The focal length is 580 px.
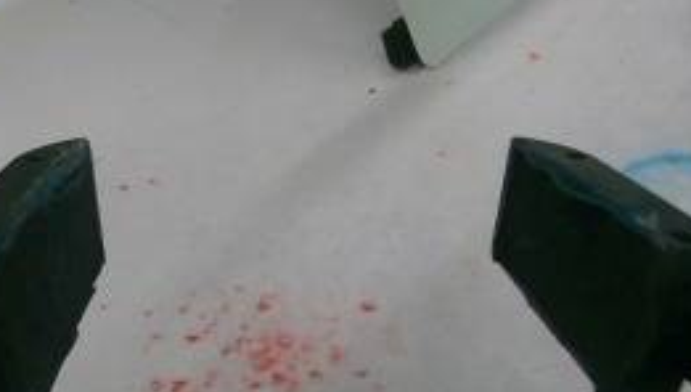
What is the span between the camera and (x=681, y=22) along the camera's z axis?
0.238 meters

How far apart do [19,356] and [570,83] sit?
0.681 feet

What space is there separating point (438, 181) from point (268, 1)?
14.6 cm

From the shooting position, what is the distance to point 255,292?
0.183m

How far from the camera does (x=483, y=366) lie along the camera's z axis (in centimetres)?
16.0

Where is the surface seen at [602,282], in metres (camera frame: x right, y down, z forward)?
(0.037, 0.013, 0.088)

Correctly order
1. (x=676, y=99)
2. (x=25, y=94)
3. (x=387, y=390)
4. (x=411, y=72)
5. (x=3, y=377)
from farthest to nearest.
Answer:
(x=25, y=94) → (x=411, y=72) → (x=676, y=99) → (x=387, y=390) → (x=3, y=377)

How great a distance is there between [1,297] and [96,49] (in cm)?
25.3

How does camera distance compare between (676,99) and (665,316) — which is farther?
(676,99)

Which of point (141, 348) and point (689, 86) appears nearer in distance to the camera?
point (141, 348)

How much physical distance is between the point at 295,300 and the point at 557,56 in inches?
5.54

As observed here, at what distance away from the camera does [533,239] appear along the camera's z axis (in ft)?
0.339

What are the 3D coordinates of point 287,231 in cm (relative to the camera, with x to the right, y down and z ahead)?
(-2.1, 1.2, 19.7)

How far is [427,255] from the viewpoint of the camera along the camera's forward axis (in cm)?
18.5

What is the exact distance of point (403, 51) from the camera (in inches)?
9.47

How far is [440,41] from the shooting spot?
0.783ft

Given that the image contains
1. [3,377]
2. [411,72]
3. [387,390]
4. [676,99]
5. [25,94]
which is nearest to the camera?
[3,377]

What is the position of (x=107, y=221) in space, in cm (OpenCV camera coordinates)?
(-9.1, 1.0, 21.0)

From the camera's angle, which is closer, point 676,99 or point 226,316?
point 226,316

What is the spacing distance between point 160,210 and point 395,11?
0.141 m

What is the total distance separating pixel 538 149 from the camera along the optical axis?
10.4cm

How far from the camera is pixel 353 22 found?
10.59 inches

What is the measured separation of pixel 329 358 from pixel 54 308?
97mm
